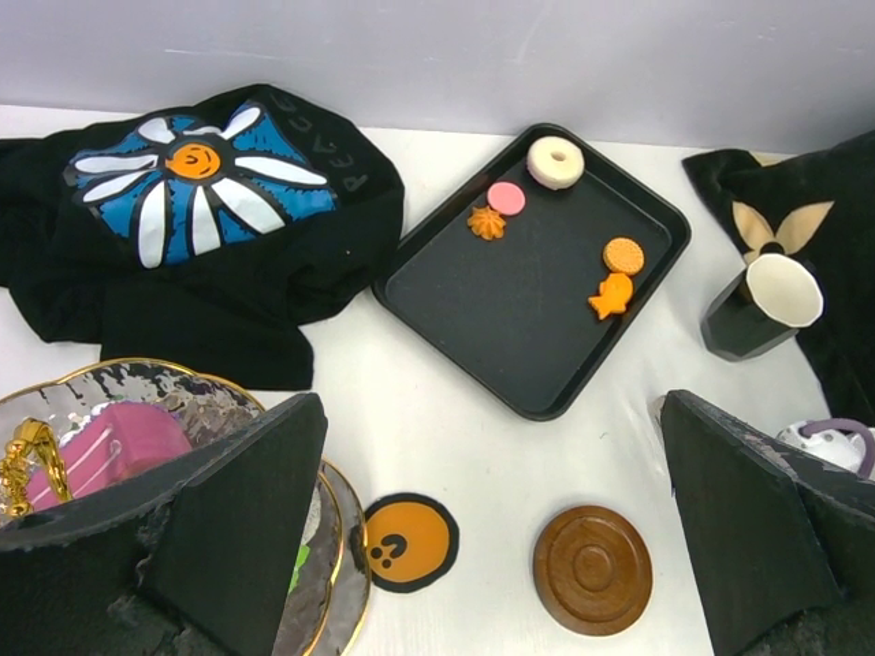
Does the black rectangular tray @ (488, 297) stretch wider than 200 mm?
=> Yes
Estimate the distance from the camera to the pink round pastry @ (505, 194).
=> 688 mm
Of the pink block-shaped toy pastry @ (130, 438) and the orange fish @ (609, 304), which one is farther from the camera?
=> The orange fish
What's the depth of the small round orange toy pastry @ (621, 252) in this frame?
=> 684 mm
